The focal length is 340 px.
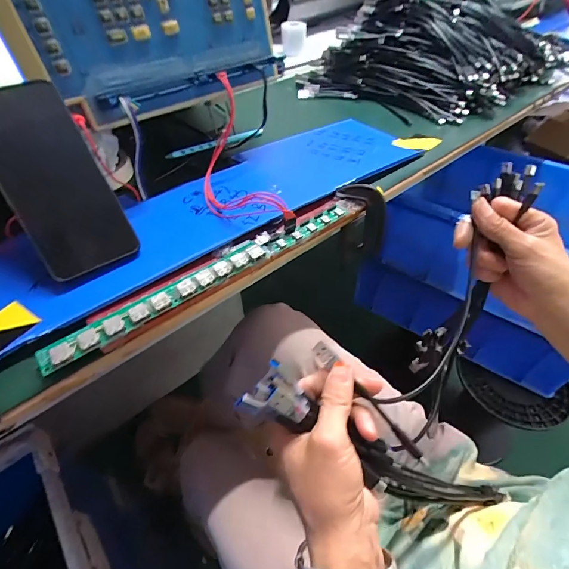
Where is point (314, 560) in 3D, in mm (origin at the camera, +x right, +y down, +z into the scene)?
(17, 157, 194)

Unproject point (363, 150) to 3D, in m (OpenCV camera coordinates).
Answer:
(0.110, -0.186, 0.473)

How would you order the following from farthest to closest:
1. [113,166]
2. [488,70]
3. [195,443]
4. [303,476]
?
[488,70], [195,443], [113,166], [303,476]

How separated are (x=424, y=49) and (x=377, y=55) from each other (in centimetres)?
8.7

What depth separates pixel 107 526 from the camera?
1.873 feet

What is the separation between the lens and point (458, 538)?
0.893 ft

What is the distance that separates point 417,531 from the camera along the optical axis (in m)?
0.300

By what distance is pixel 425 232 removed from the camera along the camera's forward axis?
62.7 centimetres

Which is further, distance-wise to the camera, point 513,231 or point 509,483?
point 509,483

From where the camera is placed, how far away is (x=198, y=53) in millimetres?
369

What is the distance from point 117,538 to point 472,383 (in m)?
0.738

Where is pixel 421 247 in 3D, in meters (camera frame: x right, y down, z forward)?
(0.263, -0.071, 0.653)

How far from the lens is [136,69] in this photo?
1.110 ft

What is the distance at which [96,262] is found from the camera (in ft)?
0.979

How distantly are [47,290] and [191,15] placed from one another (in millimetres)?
304

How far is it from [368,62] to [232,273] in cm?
54.2

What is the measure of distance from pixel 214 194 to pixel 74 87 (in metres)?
0.158

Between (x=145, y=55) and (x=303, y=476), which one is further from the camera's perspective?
(x=145, y=55)

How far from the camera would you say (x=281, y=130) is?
667mm

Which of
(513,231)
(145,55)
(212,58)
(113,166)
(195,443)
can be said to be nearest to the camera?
(513,231)

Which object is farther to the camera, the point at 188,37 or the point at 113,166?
the point at 113,166

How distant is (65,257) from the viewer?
29.2cm

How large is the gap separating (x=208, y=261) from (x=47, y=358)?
0.147 m
